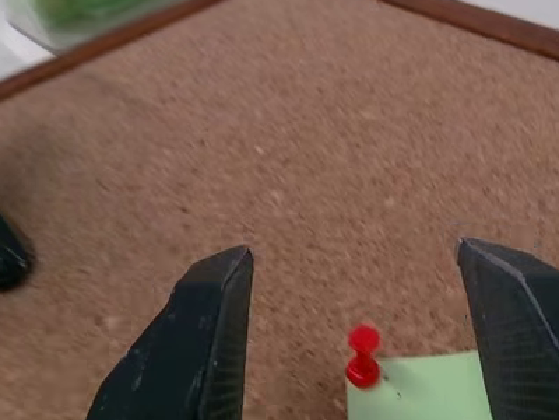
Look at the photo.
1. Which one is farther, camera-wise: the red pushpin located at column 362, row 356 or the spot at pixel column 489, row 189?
The spot at pixel column 489, row 189 is the more distant one.
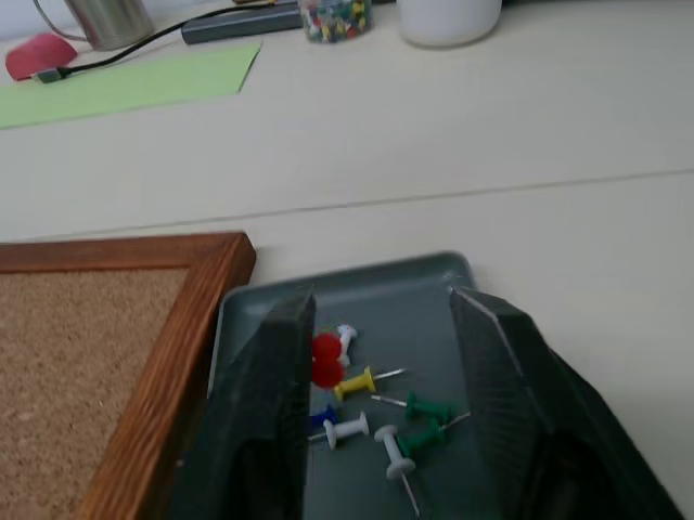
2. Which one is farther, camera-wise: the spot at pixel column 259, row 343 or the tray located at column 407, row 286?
The tray located at column 407, row 286 is the more distant one.
